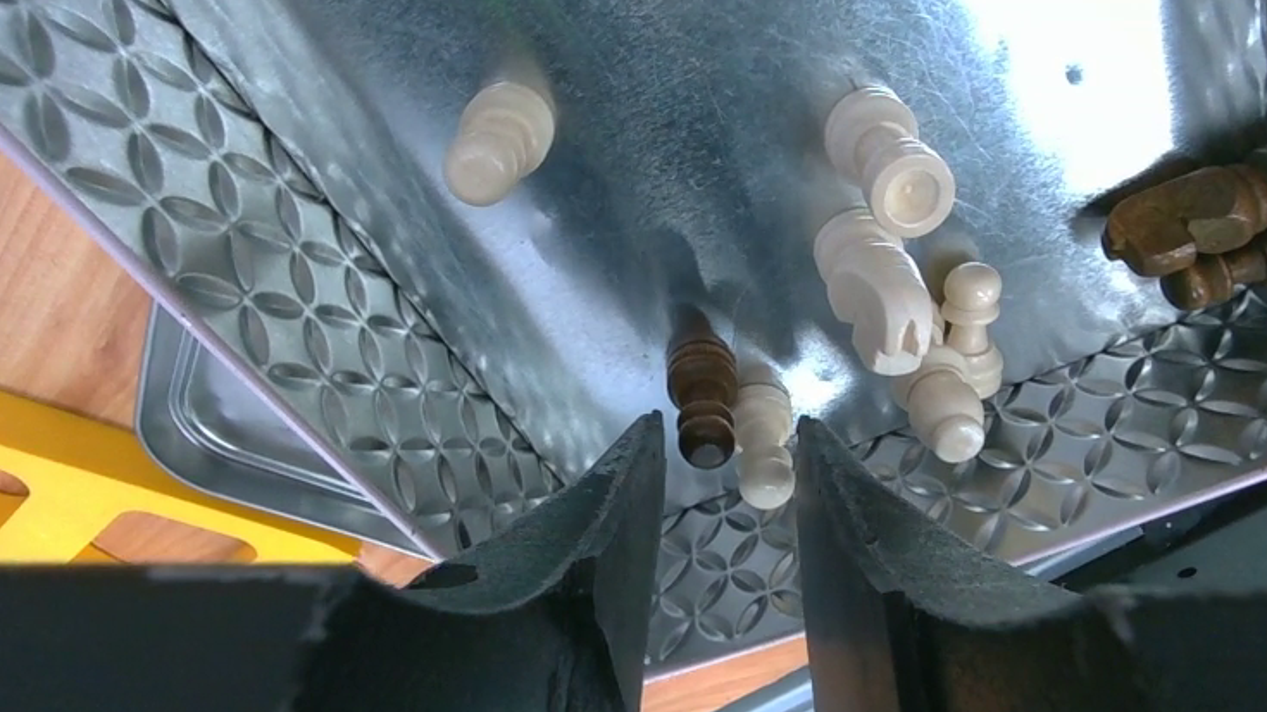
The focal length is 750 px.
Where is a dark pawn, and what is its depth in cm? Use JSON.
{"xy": [700, 405], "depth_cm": 15.2}
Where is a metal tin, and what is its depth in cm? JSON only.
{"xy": [254, 266], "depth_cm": 11.6}
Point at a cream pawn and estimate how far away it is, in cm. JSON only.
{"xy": [762, 440], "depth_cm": 16.2}
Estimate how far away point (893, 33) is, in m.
0.133
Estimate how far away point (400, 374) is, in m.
0.141
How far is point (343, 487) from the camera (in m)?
0.213
